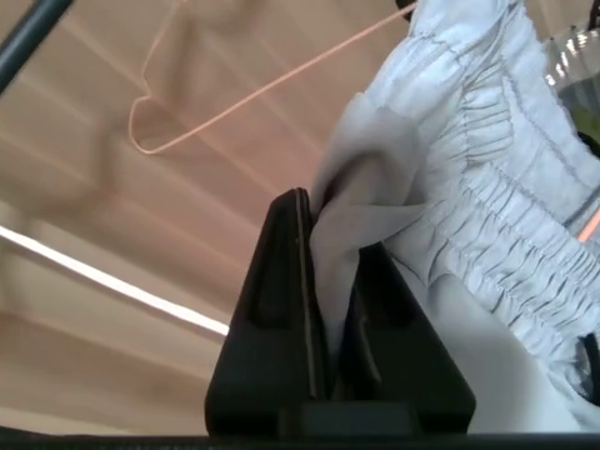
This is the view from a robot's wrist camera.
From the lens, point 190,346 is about 72.4 centimetres away.
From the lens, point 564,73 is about 84.6 centimetres away.
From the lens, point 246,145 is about 69.8 centimetres away.
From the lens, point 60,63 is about 51.3 centimetres away.
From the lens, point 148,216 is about 61.9 centimetres away.
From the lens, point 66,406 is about 63.0 centimetres away.
